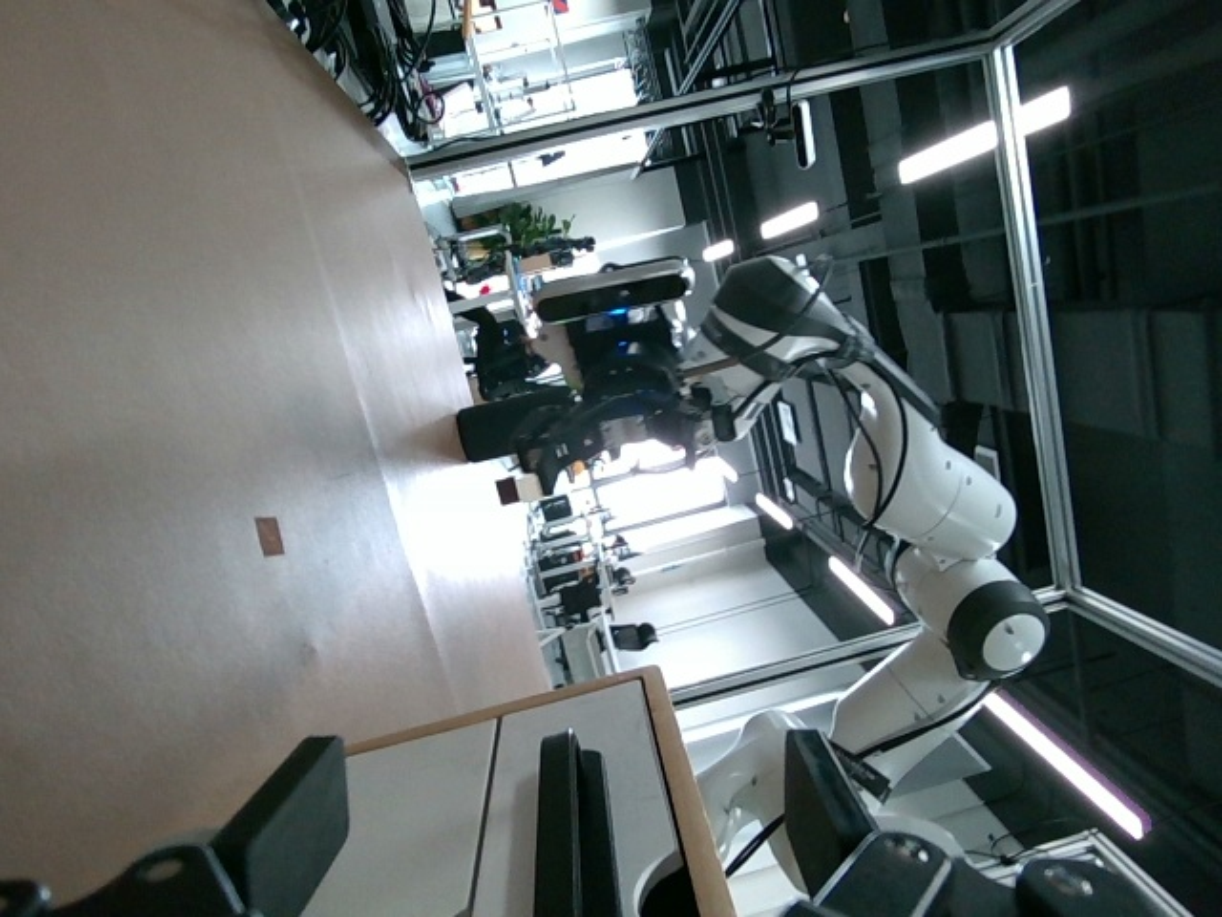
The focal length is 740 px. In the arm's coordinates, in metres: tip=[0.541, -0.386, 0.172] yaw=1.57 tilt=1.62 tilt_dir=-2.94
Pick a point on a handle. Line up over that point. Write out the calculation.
Handle: at (560, 820)
Spot straight below the gripper: left of the picture
Error right in the picture ≈ 0.051 m
Error up in the picture ≈ 0.119 m
Picture right, in the arm's axes = (cos(yaw), sin(yaw)) = (cos(1.57), sin(1.57)) = (0.001, 1.000)
Picture up, in the arm's axes = (-sin(yaw), cos(yaw)) = (-1.000, 0.001)
Move = error right · picture right + error up · picture up = 0.051 · (0.001, 1.000) + 0.119 · (-1.000, 0.001) = (-0.119, 0.051) m
Goal = tip + move = (0.541, -0.386) + (-0.119, 0.051) = (0.422, -0.335) m
Distance to move = √((-0.119)² + 0.051²) = 0.129 m
Lined up before the move (within 0.02 m)? 0.129 ≥ 0.02, so no
